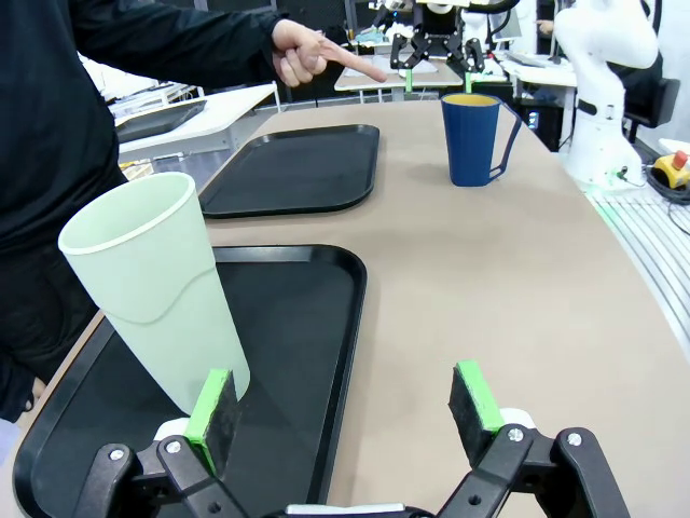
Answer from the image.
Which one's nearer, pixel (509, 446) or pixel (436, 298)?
pixel (509, 446)
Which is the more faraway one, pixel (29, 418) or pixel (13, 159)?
pixel (13, 159)
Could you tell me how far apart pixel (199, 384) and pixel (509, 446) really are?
about 20.5 cm
